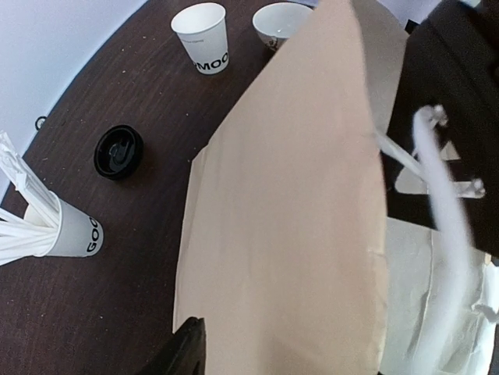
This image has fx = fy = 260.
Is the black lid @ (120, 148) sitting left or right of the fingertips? Pretty sure it's left.
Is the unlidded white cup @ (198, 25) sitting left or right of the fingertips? Pretty sure it's left.
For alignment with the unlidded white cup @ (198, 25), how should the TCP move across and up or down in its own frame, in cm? It's 10.0 cm to the left and 19.1 cm up in the gripper's frame.
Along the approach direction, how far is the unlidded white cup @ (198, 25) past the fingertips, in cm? Close to 38.0 cm.
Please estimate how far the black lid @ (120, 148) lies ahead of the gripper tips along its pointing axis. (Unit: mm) The black lid @ (120, 148): 319 mm.
